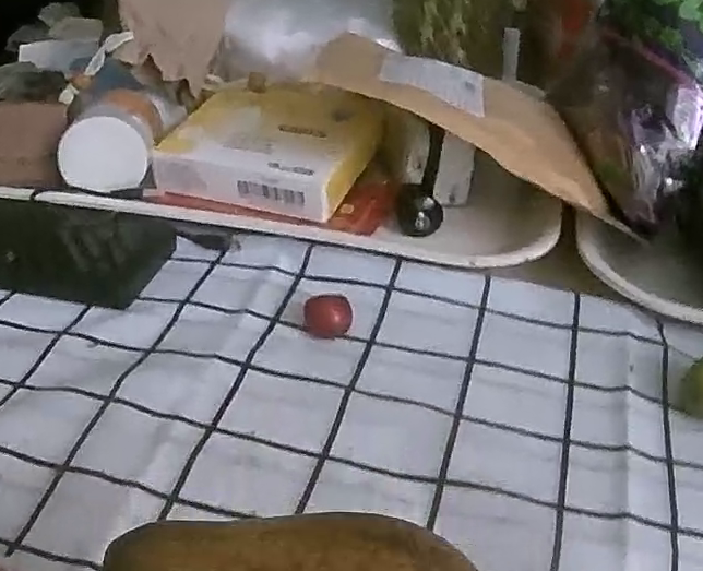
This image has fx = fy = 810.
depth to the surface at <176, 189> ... 0.467 meters.
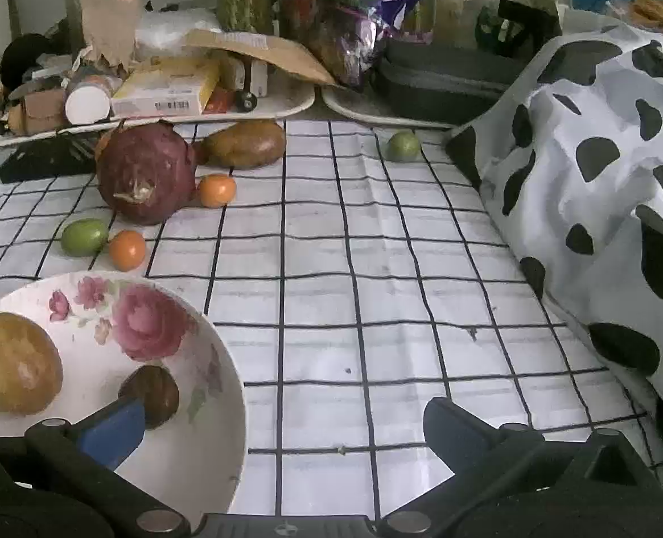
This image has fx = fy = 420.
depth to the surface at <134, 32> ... 0.458 meters.
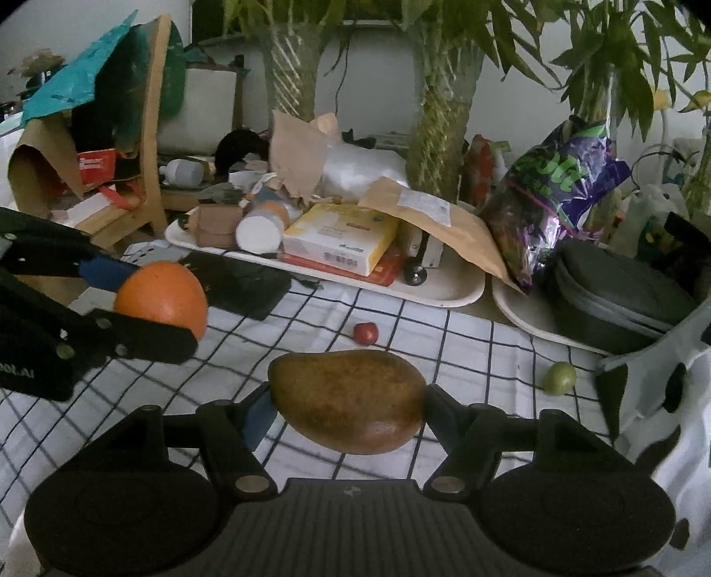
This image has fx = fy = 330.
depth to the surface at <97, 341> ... 0.095 meters.
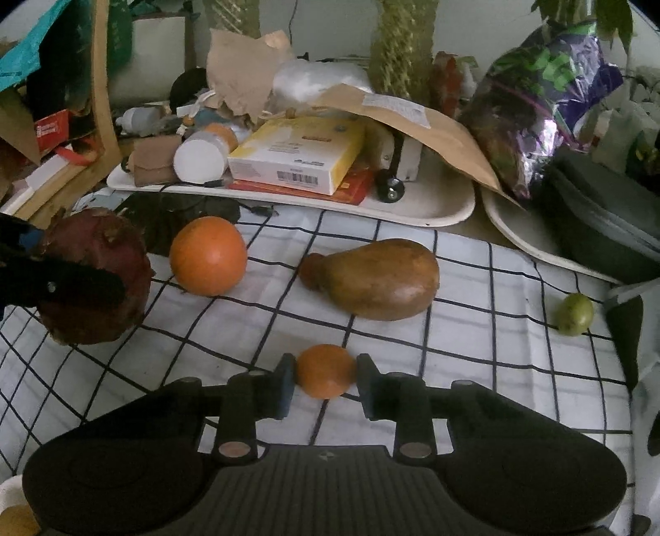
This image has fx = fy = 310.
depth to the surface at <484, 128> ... 0.243 meters.
